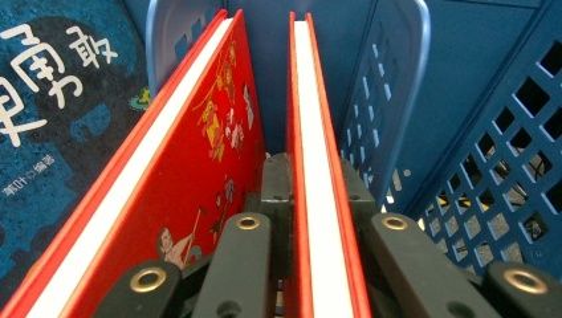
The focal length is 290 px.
Of the spot at [389, 114] and the spot at [538, 125], the more remote from the camera is the spot at [538, 125].
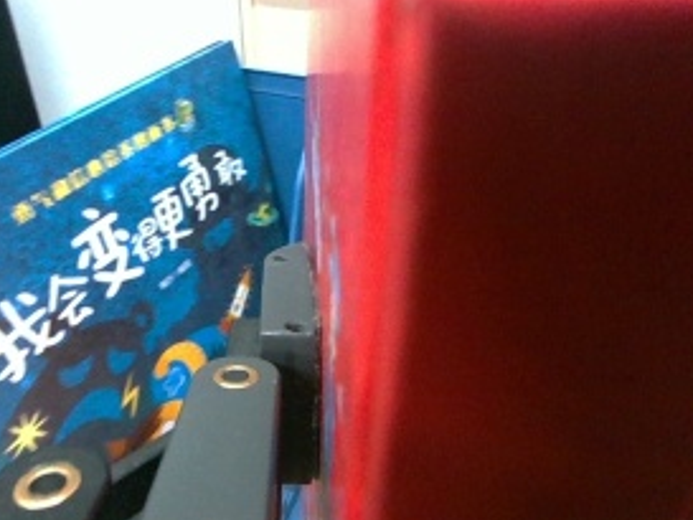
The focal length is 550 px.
Of the spot at [242, 239] and the spot at [44, 186], the more remote from the camera is the spot at [242, 239].
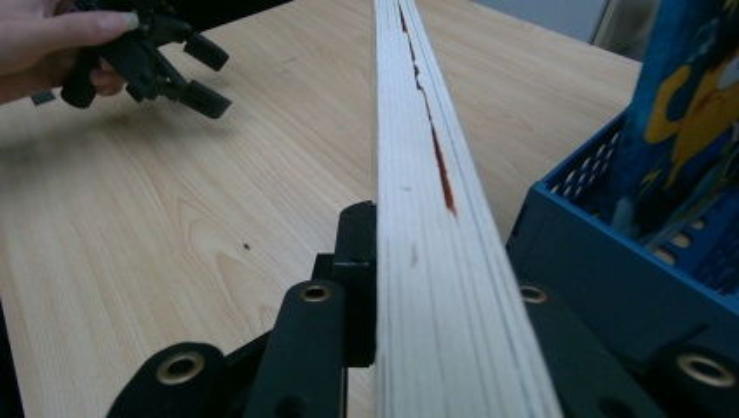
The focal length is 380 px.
Of the blue illustrated book at [689, 96] and the spot at [628, 65], the more remote from the camera is the spot at [628, 65].
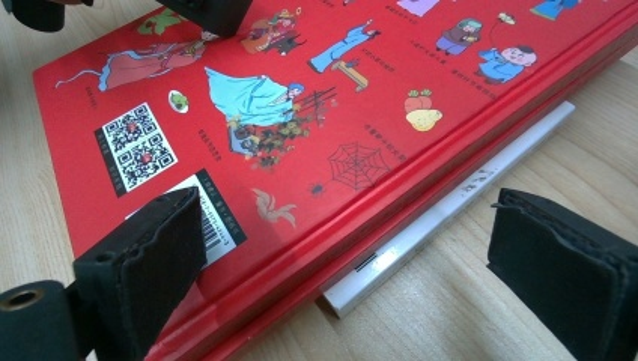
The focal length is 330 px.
Of the spot at [288, 310] and the thin white strip at [452, 203], the more remote from the camera is the thin white strip at [452, 203].
